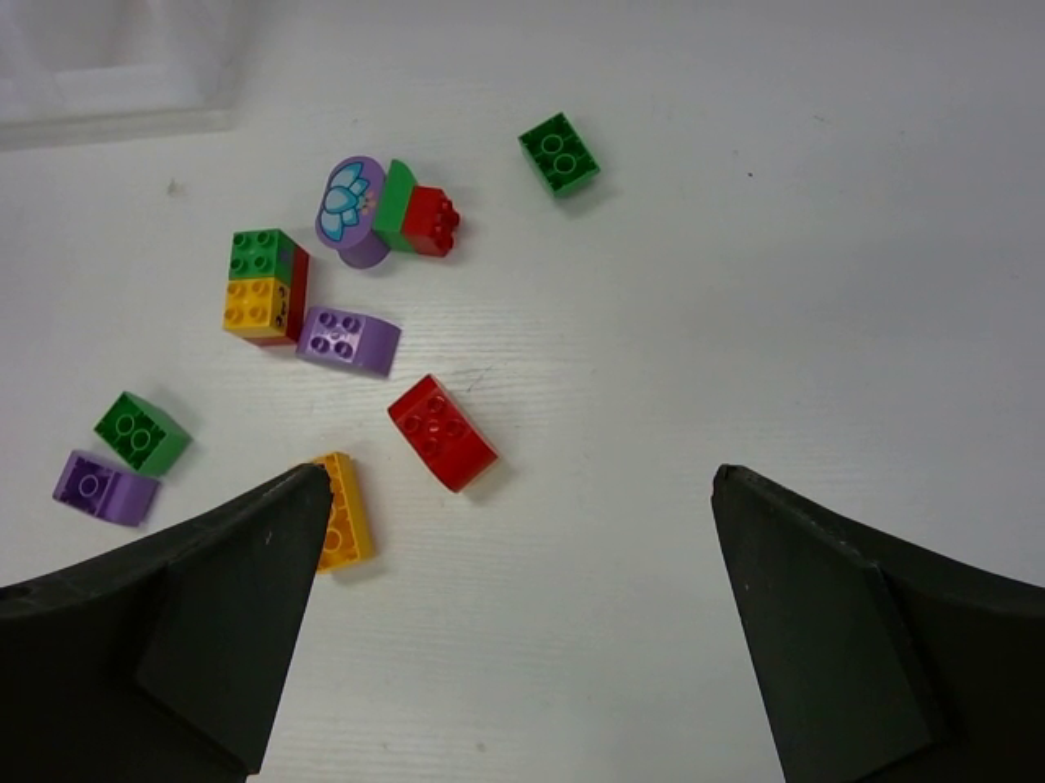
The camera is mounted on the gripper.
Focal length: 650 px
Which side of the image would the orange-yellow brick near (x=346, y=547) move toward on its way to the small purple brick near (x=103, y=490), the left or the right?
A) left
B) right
A
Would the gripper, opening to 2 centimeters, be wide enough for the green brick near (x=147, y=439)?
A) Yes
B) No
B
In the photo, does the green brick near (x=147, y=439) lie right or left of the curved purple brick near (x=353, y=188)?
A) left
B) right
A
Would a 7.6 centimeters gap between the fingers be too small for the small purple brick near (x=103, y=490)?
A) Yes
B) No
B
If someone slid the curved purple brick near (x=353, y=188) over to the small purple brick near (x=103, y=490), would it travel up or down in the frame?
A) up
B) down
B
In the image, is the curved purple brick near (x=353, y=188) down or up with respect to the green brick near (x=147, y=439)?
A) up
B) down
A
